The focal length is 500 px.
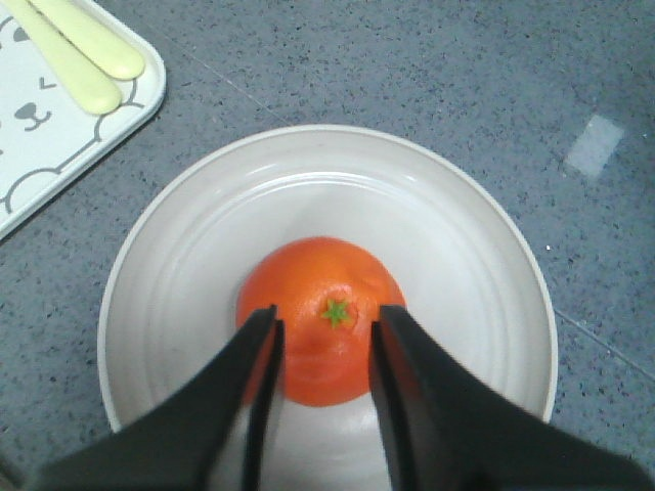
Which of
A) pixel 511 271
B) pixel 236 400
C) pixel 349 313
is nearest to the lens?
pixel 236 400

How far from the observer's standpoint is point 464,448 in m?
0.063

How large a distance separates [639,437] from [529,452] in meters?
0.228

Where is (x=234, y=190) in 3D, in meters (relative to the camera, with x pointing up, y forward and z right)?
(0.016, 0.254, -0.047)

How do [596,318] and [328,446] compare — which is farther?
[596,318]

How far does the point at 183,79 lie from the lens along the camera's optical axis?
0.292 meters

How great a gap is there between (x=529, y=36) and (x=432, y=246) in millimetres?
170

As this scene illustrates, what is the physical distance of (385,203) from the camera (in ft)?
0.888

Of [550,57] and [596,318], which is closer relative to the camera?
[596,318]

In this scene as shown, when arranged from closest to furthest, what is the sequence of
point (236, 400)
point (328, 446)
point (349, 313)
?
1. point (236, 400)
2. point (349, 313)
3. point (328, 446)

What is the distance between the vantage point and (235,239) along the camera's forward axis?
0.834 ft

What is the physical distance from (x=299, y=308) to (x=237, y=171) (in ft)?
0.307

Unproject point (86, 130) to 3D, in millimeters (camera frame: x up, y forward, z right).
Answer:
(49, 267, -128)

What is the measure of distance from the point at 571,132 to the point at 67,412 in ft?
1.004

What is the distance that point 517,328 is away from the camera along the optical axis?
241 millimetres

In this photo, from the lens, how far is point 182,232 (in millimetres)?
242

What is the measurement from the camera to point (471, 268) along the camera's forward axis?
25.7 centimetres

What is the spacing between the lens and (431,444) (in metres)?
0.074

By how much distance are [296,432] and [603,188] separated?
21.7 centimetres

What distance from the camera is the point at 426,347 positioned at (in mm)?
95

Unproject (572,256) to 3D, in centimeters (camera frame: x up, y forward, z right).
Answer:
(-1.8, 27.4, 13.2)

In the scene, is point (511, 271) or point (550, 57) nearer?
point (511, 271)

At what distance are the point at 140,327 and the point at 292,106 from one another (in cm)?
14.7
